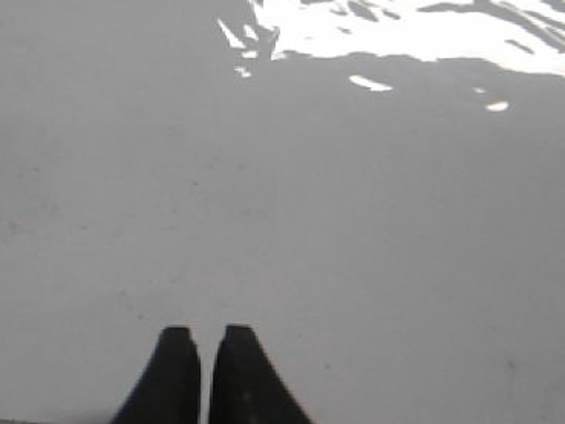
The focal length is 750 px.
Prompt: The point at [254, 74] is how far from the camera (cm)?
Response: 17.0 centimetres from the camera.

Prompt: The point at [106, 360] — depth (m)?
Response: The depth is 0.157 metres.

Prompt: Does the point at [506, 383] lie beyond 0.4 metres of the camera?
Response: no

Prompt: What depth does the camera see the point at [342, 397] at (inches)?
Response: It's roughly 6.3 inches from the lens.

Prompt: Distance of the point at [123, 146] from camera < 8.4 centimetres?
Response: no

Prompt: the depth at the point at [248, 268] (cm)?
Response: Roughly 16.3 centimetres from the viewpoint.

